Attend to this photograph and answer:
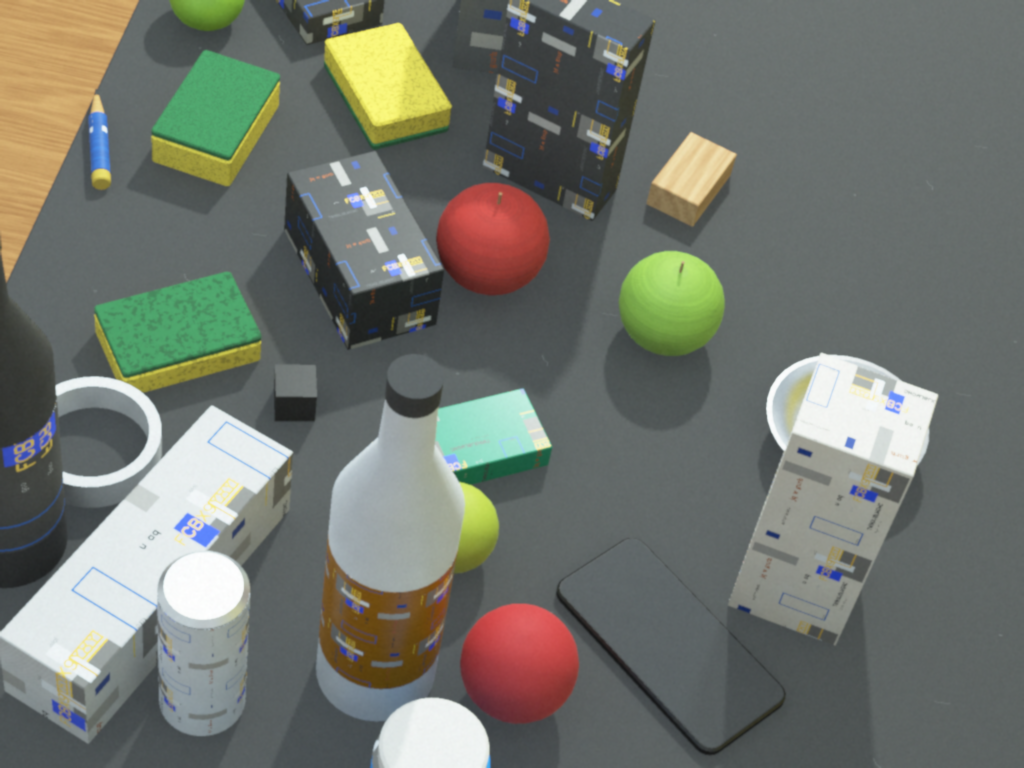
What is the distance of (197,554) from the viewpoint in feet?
3.995

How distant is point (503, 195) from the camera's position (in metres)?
1.507

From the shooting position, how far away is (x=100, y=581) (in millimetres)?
1277

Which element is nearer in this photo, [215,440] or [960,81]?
[215,440]

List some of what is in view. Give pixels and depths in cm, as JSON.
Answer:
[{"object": "sponge", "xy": [387, 86], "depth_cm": 162.8}]

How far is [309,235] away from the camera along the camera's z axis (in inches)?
59.27

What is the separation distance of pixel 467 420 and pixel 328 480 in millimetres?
104

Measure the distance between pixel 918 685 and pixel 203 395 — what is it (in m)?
0.524

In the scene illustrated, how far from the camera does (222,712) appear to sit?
127.4cm

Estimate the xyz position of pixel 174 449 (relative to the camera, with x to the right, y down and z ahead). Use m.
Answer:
(-0.216, 0.042, 1.344)

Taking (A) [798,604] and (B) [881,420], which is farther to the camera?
(A) [798,604]

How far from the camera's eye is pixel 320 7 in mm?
1673

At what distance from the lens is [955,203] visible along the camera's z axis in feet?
5.463

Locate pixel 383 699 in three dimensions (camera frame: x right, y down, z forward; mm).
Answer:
(-79, 195, 1295)

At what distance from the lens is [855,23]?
1786mm

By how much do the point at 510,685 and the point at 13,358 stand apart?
0.355m

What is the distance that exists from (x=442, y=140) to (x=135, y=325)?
1.037 ft
